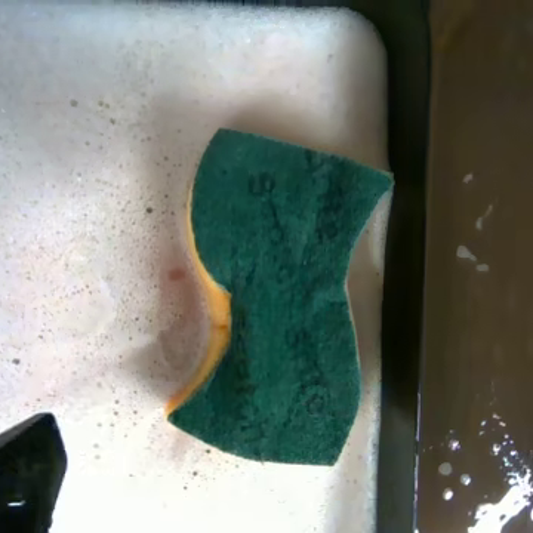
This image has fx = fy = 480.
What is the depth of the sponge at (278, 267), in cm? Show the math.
True span ≈ 11.4 cm
Edges: (250, 458), (297, 146)
Span in the image = √((297 - 250)² + (458 - 146)²) = 316 px
Distance from the camera = focal length × true span / span in the image = 480 × 11.4 / 316 = 17.3 cm
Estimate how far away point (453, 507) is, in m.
0.228
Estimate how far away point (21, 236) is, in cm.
18.0
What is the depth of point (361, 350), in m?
0.205
